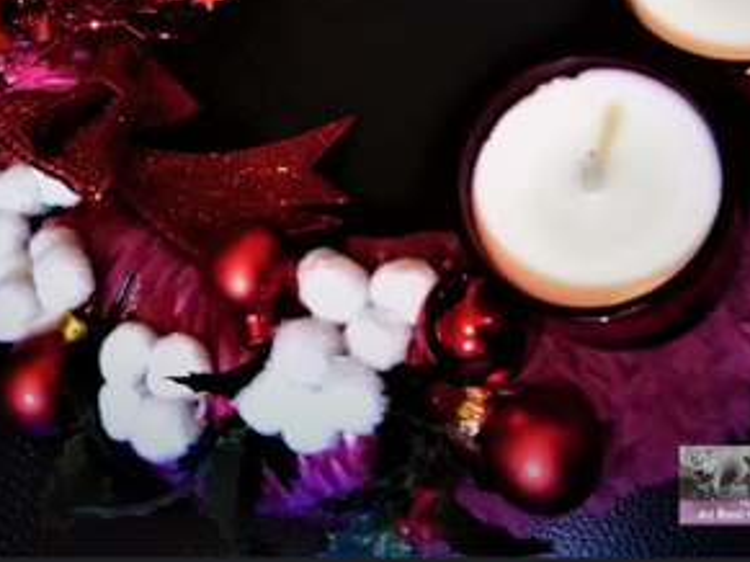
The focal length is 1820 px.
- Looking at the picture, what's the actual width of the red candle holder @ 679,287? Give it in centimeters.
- 7.2 centimetres.
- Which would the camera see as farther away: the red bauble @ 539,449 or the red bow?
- The red bow.
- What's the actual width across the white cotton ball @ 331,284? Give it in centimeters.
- 2.0 centimetres.
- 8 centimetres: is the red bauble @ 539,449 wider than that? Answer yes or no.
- No.
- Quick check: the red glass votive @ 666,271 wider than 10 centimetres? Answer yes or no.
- No.
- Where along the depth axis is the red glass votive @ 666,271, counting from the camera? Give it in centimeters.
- 42.8 centimetres.
